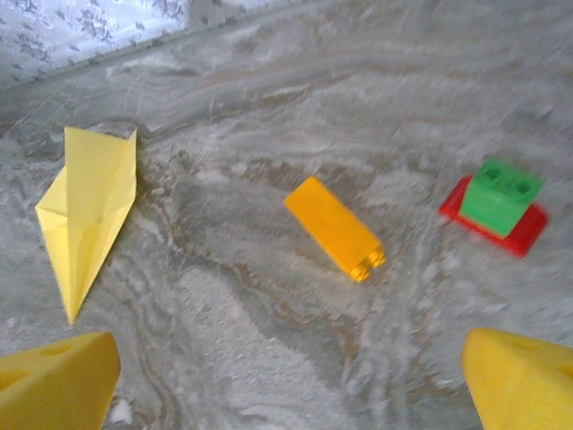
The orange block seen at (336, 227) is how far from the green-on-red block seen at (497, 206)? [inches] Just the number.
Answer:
4.0
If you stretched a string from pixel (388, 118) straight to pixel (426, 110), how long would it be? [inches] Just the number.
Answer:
1.3
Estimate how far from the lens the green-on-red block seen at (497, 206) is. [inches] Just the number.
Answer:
7.9
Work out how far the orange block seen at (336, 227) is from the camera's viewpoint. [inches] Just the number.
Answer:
9.9
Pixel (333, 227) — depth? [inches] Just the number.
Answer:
10.0
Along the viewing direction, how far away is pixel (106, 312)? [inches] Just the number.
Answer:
13.0
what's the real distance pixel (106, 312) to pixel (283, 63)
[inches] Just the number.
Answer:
12.2
